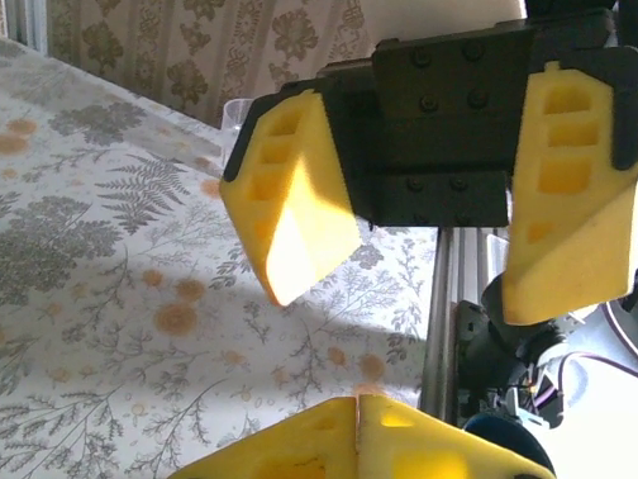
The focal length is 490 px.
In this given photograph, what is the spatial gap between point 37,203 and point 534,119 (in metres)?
0.55

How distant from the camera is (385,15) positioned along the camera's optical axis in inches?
6.08

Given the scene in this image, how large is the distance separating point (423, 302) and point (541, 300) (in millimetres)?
522

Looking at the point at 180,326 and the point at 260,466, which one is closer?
the point at 260,466

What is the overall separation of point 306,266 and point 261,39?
0.65m

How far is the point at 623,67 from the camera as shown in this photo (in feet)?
0.37

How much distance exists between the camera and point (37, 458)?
35.9 cm

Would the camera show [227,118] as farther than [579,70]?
Yes

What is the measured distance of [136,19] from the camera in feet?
2.46

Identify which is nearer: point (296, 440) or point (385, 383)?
point (296, 440)

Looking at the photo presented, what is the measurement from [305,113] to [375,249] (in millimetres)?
519

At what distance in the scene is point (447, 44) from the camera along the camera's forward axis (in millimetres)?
145

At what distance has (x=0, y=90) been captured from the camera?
655mm

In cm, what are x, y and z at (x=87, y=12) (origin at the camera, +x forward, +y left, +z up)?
(76.3, 34.8, 34.4)

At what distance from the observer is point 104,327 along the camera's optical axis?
451mm

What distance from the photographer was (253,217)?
0.13 meters

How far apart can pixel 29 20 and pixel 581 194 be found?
2.916ft

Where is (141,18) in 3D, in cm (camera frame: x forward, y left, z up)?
(74.4, 26.2, 32.7)

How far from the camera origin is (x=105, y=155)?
626mm

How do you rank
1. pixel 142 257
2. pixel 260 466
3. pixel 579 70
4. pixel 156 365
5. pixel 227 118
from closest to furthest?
pixel 260 466, pixel 579 70, pixel 156 365, pixel 142 257, pixel 227 118

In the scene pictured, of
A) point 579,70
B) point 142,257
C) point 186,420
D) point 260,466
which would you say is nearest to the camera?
point 260,466

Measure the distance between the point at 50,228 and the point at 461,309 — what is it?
0.47 meters

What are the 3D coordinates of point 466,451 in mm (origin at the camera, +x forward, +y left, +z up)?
(68, -21, -30)
